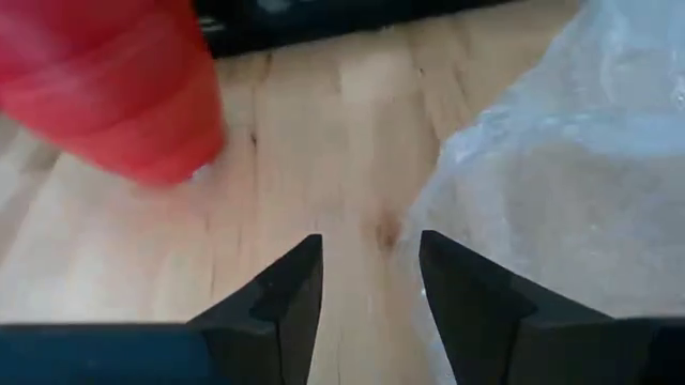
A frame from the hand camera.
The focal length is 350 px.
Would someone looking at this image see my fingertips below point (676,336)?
no

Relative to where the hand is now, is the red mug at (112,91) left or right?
left

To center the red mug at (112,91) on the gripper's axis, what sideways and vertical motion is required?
3.9 inches left, 1.8 inches up

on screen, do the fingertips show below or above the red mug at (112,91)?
below

